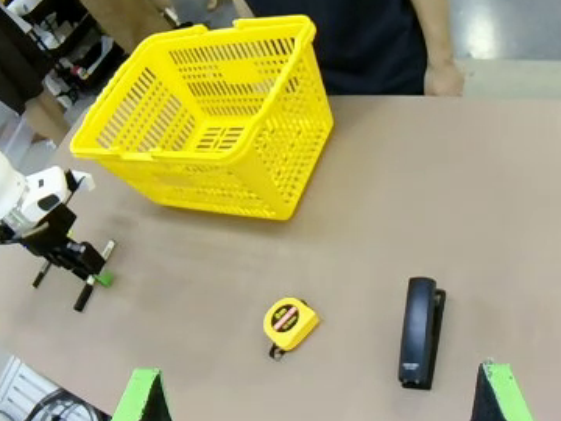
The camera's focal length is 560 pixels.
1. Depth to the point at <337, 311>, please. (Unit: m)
0.681
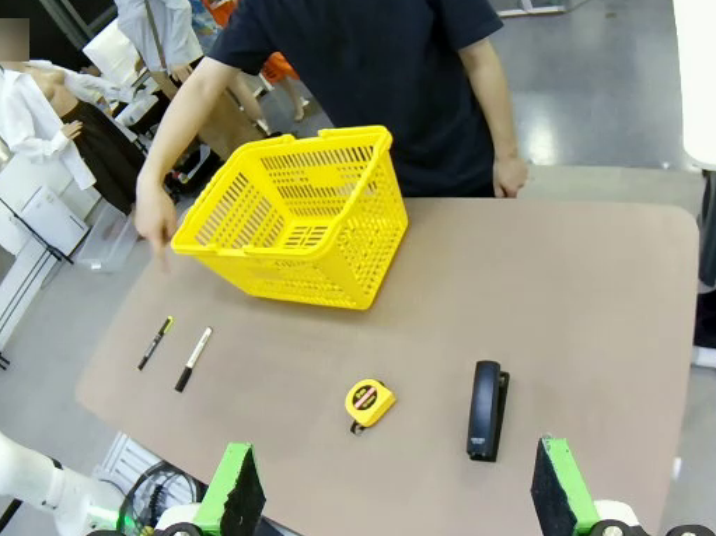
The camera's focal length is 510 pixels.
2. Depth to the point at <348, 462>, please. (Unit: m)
0.647
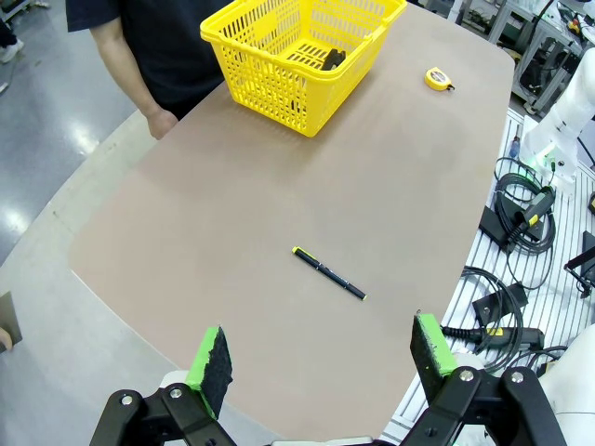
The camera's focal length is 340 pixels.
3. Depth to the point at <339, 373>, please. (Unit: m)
0.448
